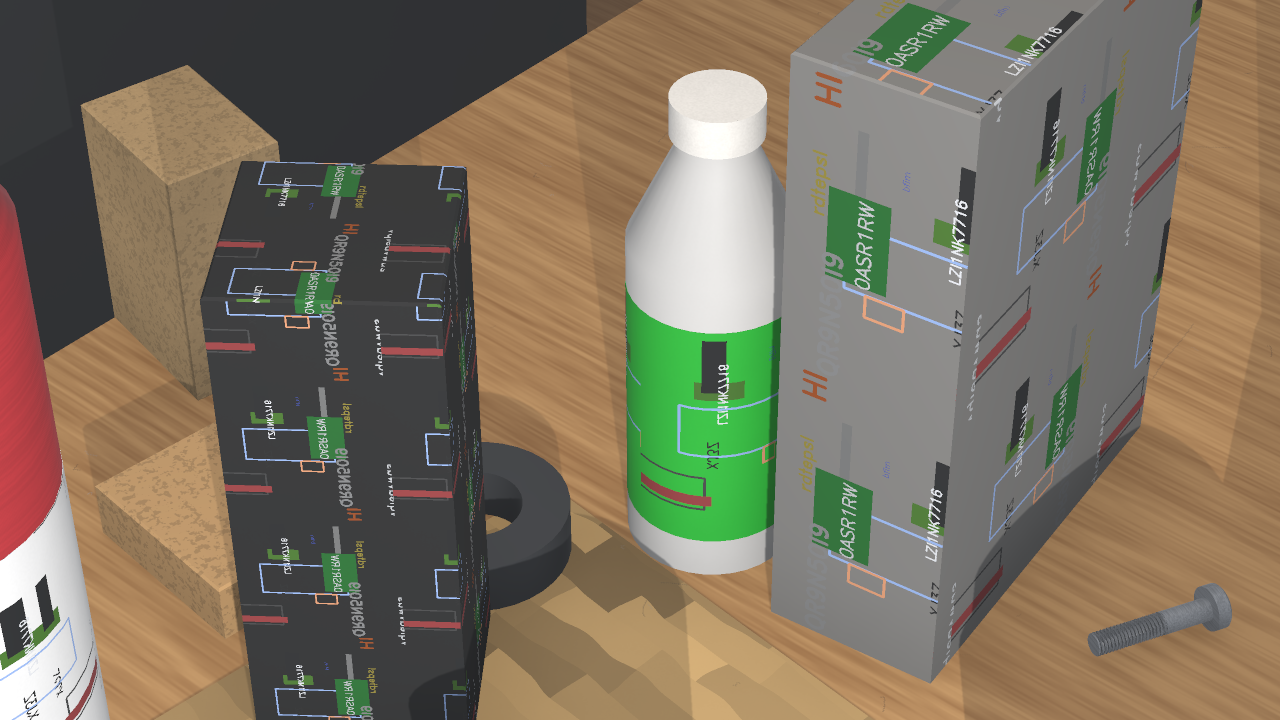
In this image, is the point at (x=1083, y=241) over 50in away from the camera? Answer: no
camera to the box located at (x=167, y=205) distance pls
Use inches. Roughly is fine. Digits only. Answer: 36
What depth does the camera see the point at (x=15, y=249) at in inches? Roughly is fine. Digits only. Answer: 25
Range to the bolt located at (x=1167, y=621) in inches? Roughly is fine. Digits only. Answer: 34
Camera-to-point at (x=104, y=561) range in inches? Roughly is fine. Digits only. Answer: 35
